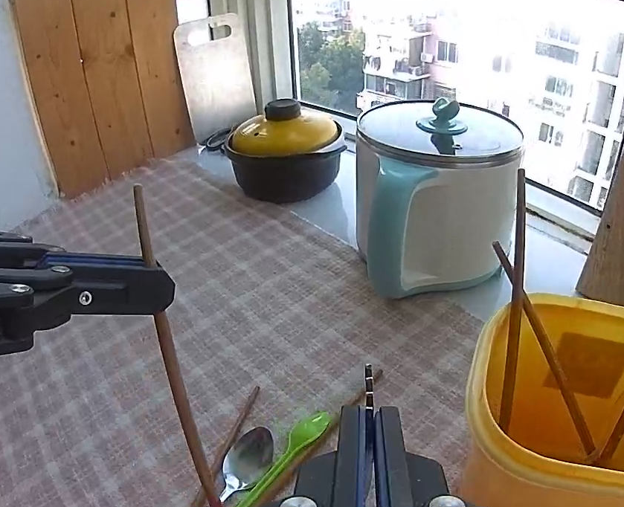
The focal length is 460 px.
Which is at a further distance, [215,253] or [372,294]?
[215,253]

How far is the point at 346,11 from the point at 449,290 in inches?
21.05

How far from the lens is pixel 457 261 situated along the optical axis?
0.42m

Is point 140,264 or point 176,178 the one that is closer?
point 140,264

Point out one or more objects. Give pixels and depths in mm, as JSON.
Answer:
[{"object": "green spoon", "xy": [294, 447], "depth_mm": 319}, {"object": "metal spoon", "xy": [245, 454], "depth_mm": 318}]

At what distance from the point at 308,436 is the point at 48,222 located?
0.57 m

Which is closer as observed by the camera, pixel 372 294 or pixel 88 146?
pixel 372 294

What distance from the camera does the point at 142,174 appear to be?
749 mm

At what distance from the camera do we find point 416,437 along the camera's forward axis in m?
0.32

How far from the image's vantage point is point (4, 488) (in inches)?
11.50

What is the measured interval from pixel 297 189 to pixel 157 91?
1.155 ft

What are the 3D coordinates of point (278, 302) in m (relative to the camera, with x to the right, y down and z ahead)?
(-0.034, 0.049, 0.458)

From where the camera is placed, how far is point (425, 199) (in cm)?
38.1

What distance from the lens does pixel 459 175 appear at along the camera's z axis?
0.37 metres

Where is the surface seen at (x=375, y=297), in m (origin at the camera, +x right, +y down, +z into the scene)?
(0.064, 0.044, 0.452)

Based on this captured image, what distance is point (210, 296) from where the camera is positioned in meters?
0.47

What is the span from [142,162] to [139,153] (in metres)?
0.02

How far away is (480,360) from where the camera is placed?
20.7 centimetres
